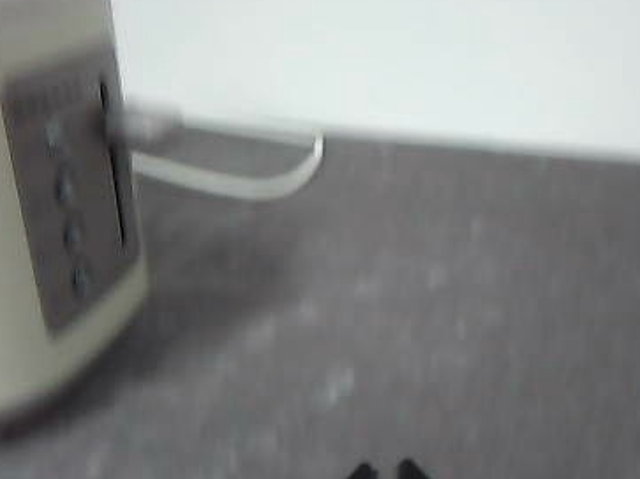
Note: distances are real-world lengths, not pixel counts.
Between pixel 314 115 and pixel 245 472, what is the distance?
1.584 ft

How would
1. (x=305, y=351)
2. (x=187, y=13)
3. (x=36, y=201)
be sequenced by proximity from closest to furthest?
(x=36, y=201) → (x=305, y=351) → (x=187, y=13)

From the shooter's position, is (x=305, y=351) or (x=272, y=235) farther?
(x=272, y=235)

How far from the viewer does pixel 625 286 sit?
470 millimetres

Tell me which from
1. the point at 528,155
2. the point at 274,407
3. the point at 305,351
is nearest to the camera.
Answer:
the point at 274,407

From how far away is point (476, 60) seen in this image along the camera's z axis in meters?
0.694

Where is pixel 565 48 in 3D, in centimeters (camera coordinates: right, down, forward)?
(20.7, -16.1, 67.1)

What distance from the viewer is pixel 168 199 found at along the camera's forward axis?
592 millimetres

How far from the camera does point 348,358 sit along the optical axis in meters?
0.401

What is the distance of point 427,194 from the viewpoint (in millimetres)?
608

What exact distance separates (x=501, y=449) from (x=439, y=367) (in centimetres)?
6.7

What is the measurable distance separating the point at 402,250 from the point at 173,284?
147mm

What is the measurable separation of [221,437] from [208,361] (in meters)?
0.062

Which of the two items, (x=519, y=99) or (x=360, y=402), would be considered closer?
(x=360, y=402)

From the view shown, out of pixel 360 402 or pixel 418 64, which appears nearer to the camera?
pixel 360 402

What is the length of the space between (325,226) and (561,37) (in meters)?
0.281

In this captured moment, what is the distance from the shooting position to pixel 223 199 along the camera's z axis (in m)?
0.593

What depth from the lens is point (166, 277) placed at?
481 mm

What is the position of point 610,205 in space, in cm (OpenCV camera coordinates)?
(21.9, -2.6, 58.7)

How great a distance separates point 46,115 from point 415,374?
0.659ft

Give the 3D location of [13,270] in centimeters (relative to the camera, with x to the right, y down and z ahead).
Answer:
(-11.5, 1.2, 31.0)

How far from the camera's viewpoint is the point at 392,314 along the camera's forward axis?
44.1 cm

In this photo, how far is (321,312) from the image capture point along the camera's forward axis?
17.44 inches
